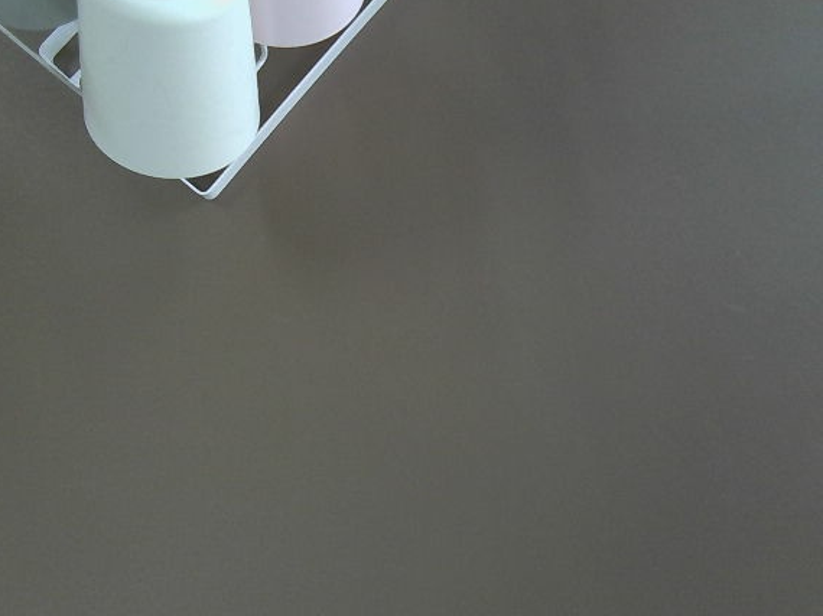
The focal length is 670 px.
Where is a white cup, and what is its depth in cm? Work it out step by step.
Location: (169, 85)
Edge pixels: (81, 53), (251, 45)
Apparent size = √((251 − 81)² + (53 − 45)²) = 170 px
Physical size ≈ 5.7 cm
Depth = focal length × physical size ÷ apparent size = 670 × 5.7 ÷ 170 = 22.5 cm
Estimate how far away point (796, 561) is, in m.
0.32
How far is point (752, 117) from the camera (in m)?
0.34
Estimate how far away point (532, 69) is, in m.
0.34
